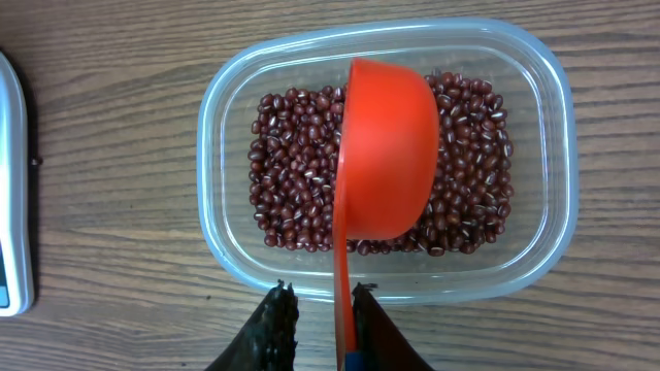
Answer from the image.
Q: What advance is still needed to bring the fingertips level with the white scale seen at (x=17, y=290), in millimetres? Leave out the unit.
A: 114
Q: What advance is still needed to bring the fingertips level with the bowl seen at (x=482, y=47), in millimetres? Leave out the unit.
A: 81
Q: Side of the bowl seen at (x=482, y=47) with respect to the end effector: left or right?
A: right
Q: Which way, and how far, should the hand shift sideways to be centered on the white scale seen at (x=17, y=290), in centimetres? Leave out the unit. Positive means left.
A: 22.6
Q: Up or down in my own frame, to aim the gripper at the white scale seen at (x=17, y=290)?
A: down
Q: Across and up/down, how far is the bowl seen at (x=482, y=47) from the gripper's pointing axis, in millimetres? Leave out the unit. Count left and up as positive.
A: (-65, 65)
